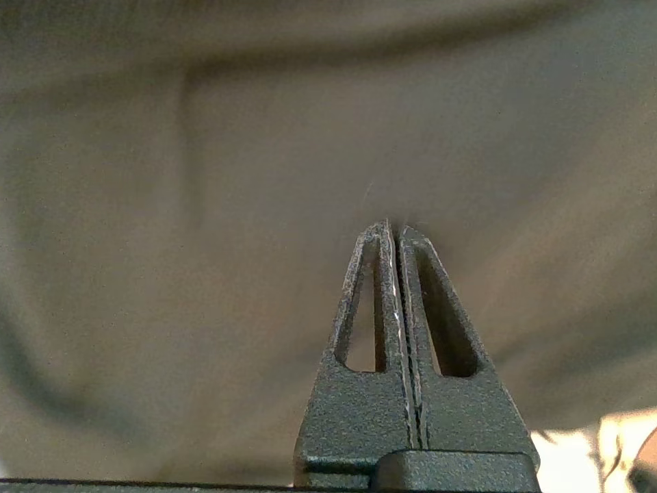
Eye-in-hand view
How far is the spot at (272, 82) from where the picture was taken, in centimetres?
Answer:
The spot at (272, 82) has a depth from the camera of 13.6 centimetres.
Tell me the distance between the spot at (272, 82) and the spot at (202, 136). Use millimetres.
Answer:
The real-world distance between the spot at (272, 82) and the spot at (202, 136) is approximately 27 millimetres.
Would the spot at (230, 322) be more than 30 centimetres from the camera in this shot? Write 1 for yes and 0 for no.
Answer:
0
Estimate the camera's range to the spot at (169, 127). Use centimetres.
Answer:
From where the picture was taken, the spot at (169, 127) is about 14.0 centimetres away.
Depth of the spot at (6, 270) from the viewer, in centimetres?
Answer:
In camera coordinates, the spot at (6, 270) has a depth of 15.5 centimetres.
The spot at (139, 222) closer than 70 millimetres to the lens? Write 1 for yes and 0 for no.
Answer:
0
